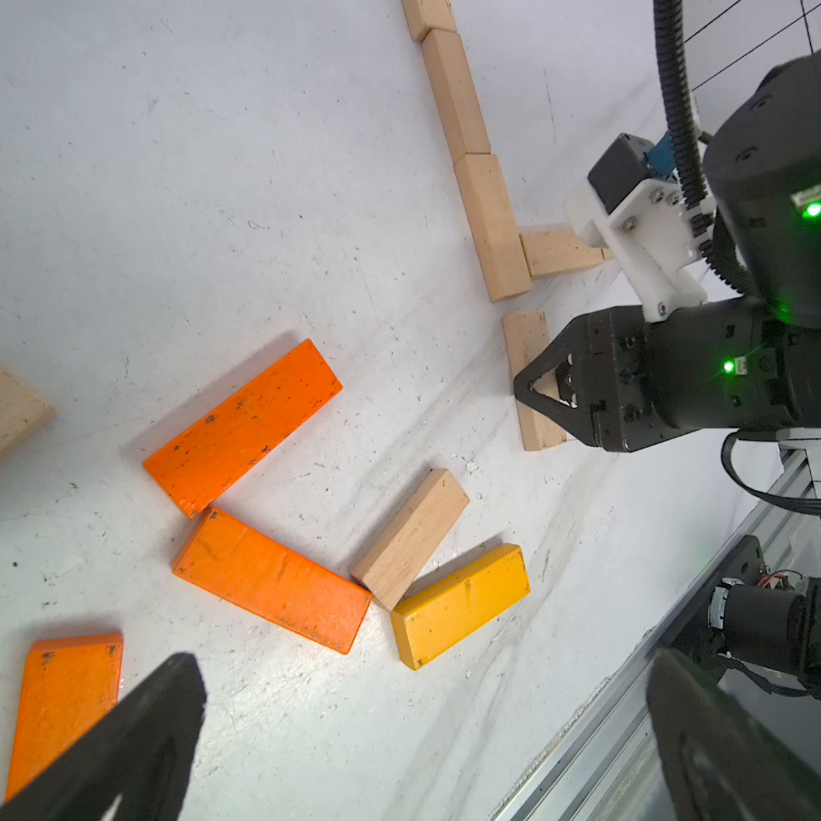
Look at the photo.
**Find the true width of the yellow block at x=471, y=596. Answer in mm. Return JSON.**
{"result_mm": 35}

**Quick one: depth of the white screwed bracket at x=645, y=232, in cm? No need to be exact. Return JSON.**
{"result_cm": 24}

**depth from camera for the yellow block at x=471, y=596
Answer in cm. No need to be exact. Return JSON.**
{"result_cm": 26}

